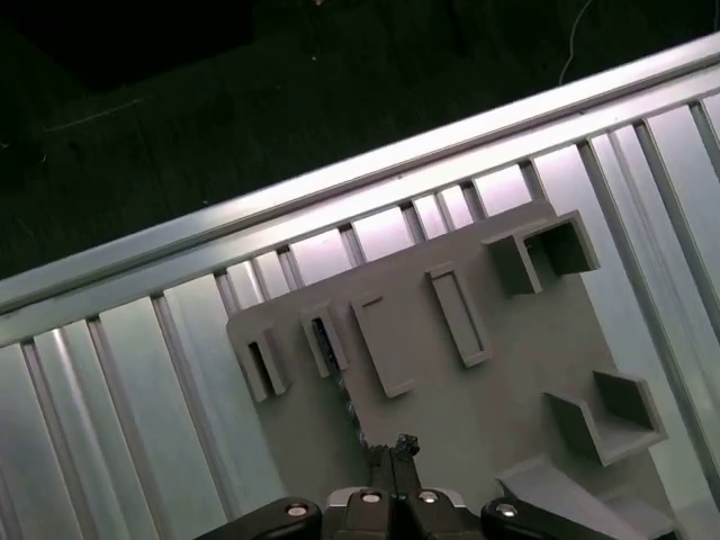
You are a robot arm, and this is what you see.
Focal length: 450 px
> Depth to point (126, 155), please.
I'd say 104.6 cm.
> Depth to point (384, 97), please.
I'd say 108.1 cm.
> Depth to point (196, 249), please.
I'd say 27.0 cm.
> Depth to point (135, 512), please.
I'd say 25.4 cm.
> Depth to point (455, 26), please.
I'd say 110.4 cm.
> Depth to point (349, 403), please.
I'd say 24.4 cm.
